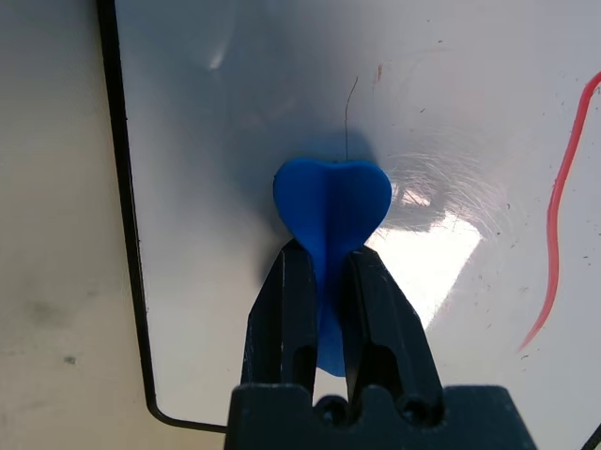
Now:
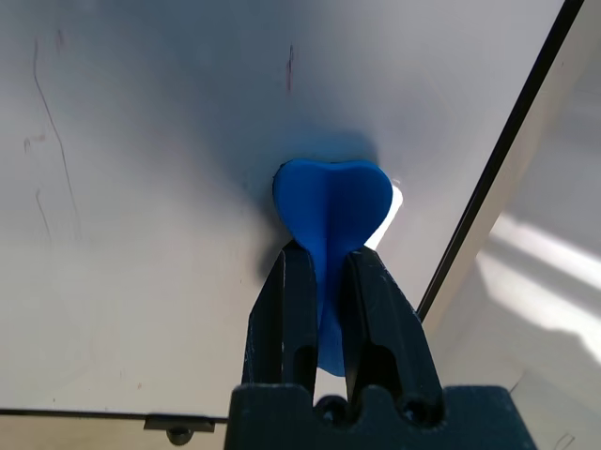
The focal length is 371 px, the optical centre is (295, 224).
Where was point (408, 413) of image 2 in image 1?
on the gripper
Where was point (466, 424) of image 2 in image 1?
on the gripper
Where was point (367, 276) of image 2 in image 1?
on the gripper
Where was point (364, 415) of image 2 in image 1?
on the gripper
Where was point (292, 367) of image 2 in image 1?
on the gripper
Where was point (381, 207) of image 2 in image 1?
on the gripper
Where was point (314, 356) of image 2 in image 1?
on the gripper
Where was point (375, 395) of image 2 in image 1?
on the gripper
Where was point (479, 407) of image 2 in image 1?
on the gripper
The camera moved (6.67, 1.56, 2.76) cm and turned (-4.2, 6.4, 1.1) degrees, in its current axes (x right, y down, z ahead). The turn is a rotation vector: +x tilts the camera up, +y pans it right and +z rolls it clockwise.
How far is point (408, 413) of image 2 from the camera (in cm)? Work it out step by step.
Match in image 1: it moves with the camera, so can't triangulate
Estimated depth ≈ 6.5 cm
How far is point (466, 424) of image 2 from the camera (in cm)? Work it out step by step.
Match in image 1: it moves with the camera, so can't triangulate
Estimated depth ≈ 6.0 cm
